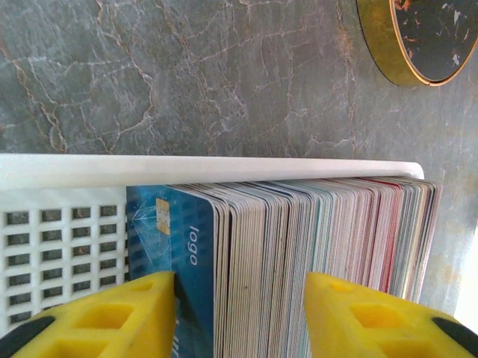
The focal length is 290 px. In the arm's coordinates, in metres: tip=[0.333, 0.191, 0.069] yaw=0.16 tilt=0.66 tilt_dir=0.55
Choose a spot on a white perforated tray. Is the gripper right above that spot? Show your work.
White perforated tray: at (67, 239)
Spot straight below the gripper: (243, 286)
Error right in the picture ≈ -0.043 m
Error up in the picture ≈ 0.008 m
Picture right, in the arm's axes = (cos(yaw), sin(yaw)) = (cos(0.16), sin(0.16)) = (0.987, 0.159)
Picture up, in the arm's axes = (-sin(yaw), cos(yaw)) = (-0.159, 0.987)
Move = error right × picture right + error up × picture up = -0.043 × (0.987, 0.159) + 0.008 × (-0.159, 0.987) = (-0.044, 0.001) m
Goal = tip + move = (0.333, 0.191) + (-0.044, 0.001) = (0.289, 0.192) m
Length of the move = √((-0.044)² + 0.001²) = 0.044 m
Lined up (within 0.02 m)? 0.044 ≥ 0.02, so no
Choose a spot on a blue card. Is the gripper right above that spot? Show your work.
Blue card: at (168, 224)
Spot straight below the gripper: (243, 286)
Error right in the picture ≈ -0.017 m
Error up in the picture ≈ 0.019 m
Picture right, in the arm's axes = (cos(yaw), sin(yaw)) = (cos(0.16), sin(0.16)) = (0.987, 0.159)
Picture up, in the arm's axes = (-sin(yaw), cos(yaw)) = (-0.159, 0.987)
Move = error right × picture right + error up × picture up = -0.017 × (0.987, 0.159) + 0.019 × (-0.159, 0.987) = (-0.020, 0.016) m
Goal = tip + move = (0.333, 0.191) + (-0.020, 0.016) = (0.313, 0.207) m
Length of the move = √((-0.020)² + 0.016²) = 0.026 m
Lined up (within 0.02 m)? 0.026 ≥ 0.02, so no
